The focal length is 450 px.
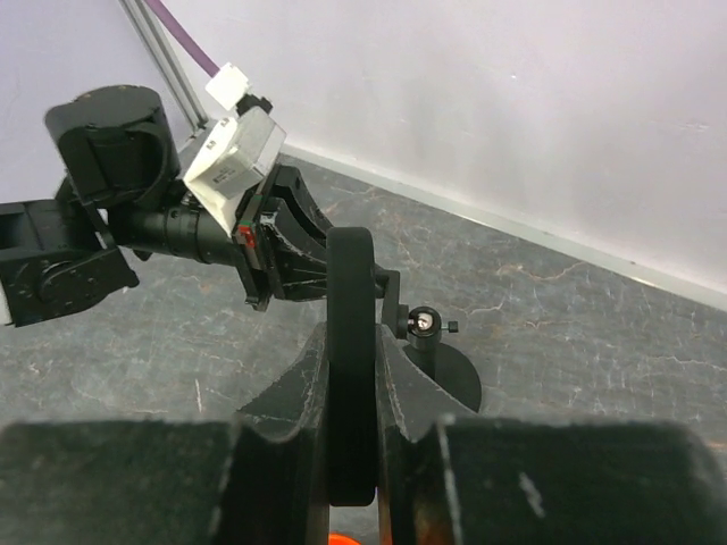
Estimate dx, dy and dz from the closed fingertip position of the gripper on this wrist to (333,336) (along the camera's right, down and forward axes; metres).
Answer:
(-0.005, -0.005, -0.037)

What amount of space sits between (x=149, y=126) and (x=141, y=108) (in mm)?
14

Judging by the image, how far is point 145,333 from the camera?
58.9cm

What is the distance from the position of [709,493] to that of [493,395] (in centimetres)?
47.1

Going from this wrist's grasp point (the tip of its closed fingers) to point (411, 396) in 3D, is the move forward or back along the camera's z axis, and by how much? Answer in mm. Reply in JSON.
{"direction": "back", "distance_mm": 62}

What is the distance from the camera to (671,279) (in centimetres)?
51.8

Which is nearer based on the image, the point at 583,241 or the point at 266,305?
the point at 266,305

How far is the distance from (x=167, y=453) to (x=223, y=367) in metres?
0.543

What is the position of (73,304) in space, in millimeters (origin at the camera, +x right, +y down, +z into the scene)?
(-198, 22, 302)

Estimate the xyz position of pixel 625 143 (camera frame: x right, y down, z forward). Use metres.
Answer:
(0.267, -0.131, 0.445)

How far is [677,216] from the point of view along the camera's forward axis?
473mm

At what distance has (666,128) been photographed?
413 mm

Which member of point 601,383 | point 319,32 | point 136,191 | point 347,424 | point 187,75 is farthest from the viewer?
point 187,75

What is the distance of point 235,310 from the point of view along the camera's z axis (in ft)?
1.923

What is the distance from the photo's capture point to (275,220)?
0.934 feet

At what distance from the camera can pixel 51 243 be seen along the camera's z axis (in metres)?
0.285

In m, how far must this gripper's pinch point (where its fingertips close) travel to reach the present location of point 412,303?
0.406

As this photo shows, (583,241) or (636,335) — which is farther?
(583,241)

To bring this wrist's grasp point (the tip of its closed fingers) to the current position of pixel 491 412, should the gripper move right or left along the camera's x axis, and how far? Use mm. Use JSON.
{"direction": "right", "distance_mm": 138}

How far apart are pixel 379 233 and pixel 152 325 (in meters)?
0.332

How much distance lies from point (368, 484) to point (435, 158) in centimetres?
55.4

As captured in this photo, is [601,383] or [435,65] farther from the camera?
[435,65]

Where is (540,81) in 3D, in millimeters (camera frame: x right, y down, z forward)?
(181, -195, 446)

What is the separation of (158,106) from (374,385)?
25.1 centimetres

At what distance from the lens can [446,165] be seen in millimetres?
609

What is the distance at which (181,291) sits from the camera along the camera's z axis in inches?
24.39

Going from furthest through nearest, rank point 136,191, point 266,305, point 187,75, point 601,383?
point 187,75, point 601,383, point 266,305, point 136,191
